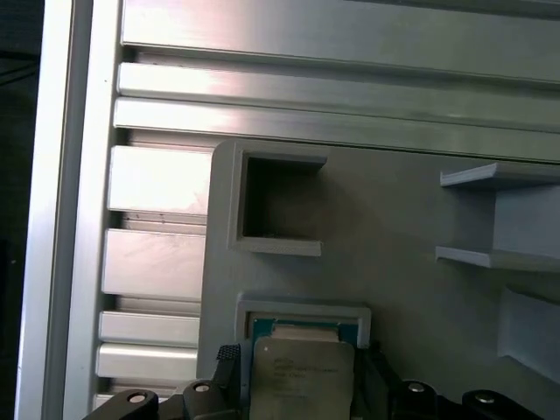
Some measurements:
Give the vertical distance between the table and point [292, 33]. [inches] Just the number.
0.0
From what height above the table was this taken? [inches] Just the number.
6.6
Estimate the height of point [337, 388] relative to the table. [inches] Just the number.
1.0
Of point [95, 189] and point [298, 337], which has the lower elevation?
point [95, 189]
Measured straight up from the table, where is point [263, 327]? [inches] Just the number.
0.8
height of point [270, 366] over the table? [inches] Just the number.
1.0
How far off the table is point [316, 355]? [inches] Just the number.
1.0
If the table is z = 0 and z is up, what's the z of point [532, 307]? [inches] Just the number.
0.9
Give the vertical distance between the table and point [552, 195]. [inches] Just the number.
1.5
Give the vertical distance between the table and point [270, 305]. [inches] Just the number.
0.6
